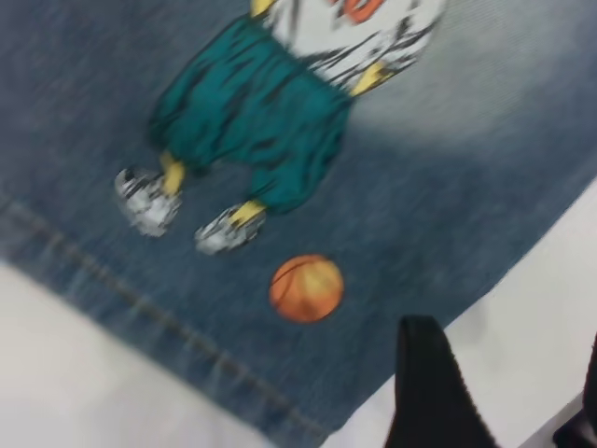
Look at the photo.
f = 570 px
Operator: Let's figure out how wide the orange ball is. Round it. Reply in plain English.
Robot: I'd estimate 3 cm.
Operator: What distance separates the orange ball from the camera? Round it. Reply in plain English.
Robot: I'd estimate 22 cm.
